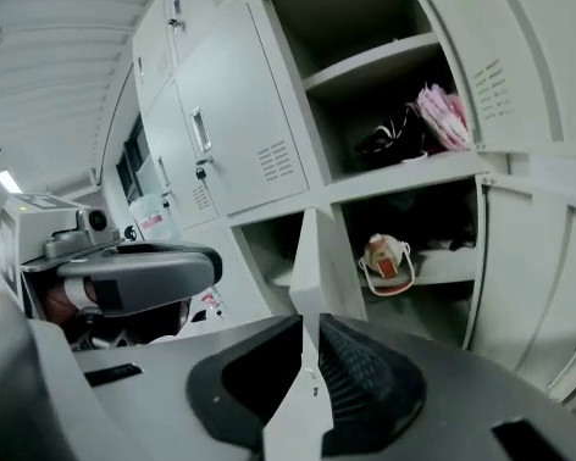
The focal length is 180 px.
Less than 30 centimeters from the camera: is that where the spot at pixel (253, 231) is? Yes or no? Answer: no
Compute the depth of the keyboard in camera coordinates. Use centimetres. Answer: keyboard not visible
